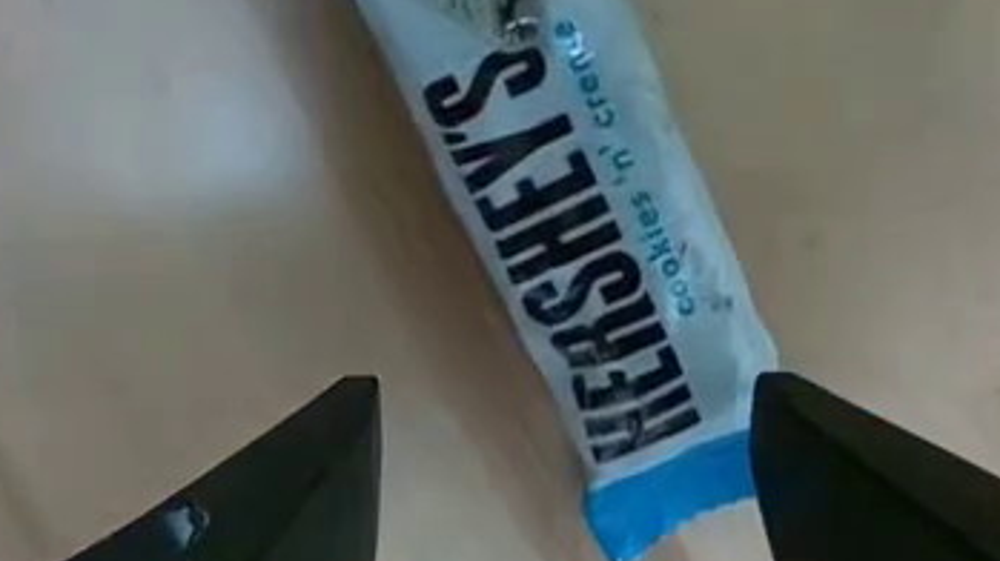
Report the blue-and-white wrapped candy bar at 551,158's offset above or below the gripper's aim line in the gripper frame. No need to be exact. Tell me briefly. It's 3 cm up.
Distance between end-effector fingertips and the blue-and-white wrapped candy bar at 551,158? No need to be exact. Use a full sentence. The distance separating the blue-and-white wrapped candy bar at 551,158 from the fingertips is 3 cm.
